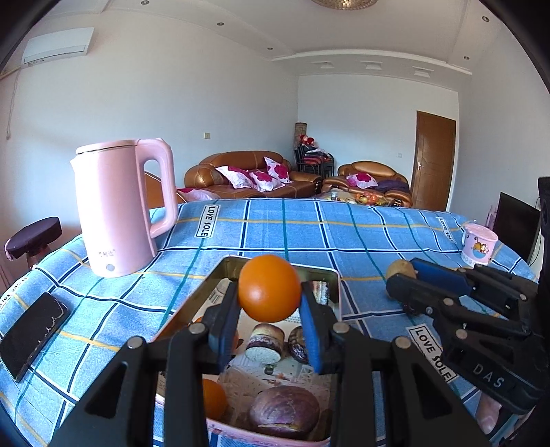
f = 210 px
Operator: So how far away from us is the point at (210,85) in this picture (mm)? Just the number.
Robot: 2218
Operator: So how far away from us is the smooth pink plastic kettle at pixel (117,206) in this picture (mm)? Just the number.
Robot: 256
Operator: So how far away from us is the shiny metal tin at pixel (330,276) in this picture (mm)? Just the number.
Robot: 243
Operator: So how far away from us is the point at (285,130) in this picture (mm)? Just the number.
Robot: 3856
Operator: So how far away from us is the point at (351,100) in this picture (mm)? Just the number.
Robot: 3388
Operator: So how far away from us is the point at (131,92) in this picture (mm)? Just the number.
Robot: 1439
